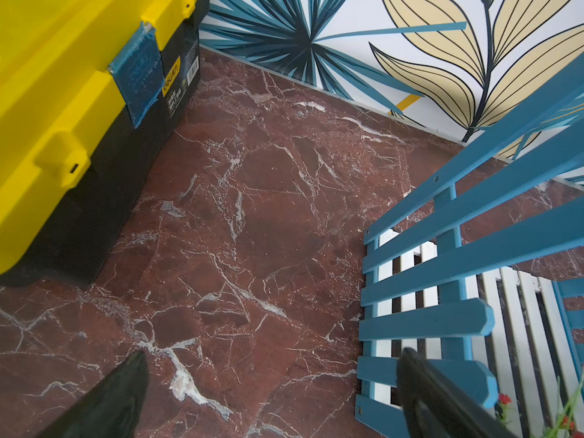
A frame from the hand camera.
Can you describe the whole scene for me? The view looks down at a dark reddish, marble-look surface, with a yellow and black box at the upper left and a blue and white slatted item like a small bench on the right. Behind them is a white backdrop printed with large blue and cream leaves. Two dark, blurry shapes at the bottom edge are probably the gripper's fingers.
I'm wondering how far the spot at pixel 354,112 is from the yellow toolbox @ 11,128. 17.6 inches
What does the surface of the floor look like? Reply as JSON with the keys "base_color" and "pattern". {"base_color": "reddish brown", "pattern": "white marble-like veins"}
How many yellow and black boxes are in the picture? There is one yellow and black box.
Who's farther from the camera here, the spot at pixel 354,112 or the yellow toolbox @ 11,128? the spot at pixel 354,112
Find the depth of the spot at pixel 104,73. 6.8 inches
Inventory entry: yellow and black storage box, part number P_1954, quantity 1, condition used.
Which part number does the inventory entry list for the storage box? Part number P_1954
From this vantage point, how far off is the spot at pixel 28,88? 5.1 inches
